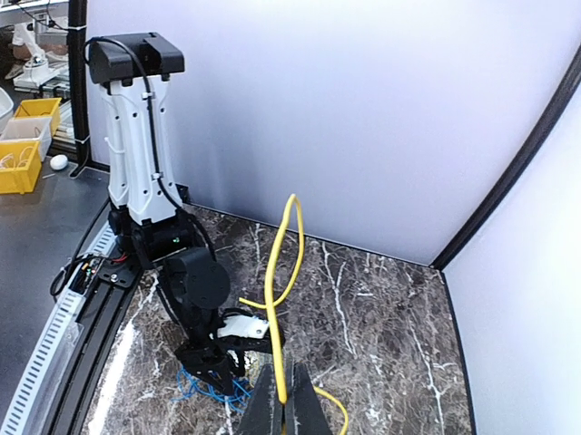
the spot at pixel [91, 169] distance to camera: 68.7 centimeters
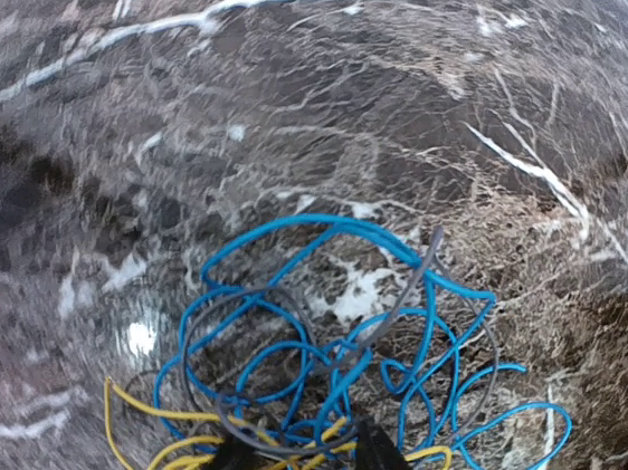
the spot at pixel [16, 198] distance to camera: 13.8 centimeters
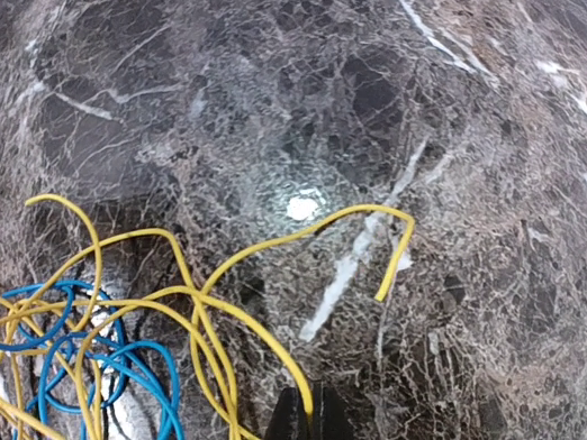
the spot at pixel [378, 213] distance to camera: 13.1 centimeters
